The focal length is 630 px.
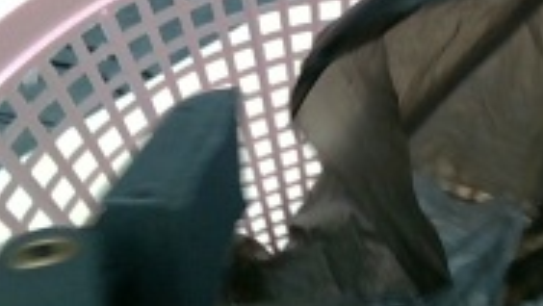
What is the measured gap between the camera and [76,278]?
66 millimetres

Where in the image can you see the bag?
(391, 137)

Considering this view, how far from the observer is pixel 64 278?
66 mm

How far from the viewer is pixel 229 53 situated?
0.761ft

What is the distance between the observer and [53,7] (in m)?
0.184

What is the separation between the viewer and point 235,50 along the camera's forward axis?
0.233 metres
